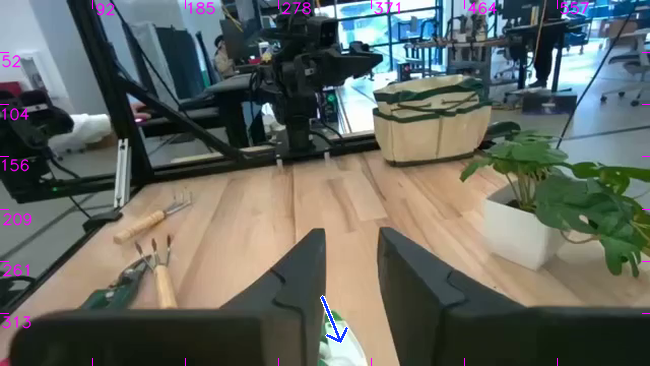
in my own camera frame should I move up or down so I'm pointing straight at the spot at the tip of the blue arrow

For pointing at the spot at the tip of the blue arrow, the required shift in the wrist image is down.

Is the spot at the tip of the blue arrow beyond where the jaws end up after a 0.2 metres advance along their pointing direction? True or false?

false

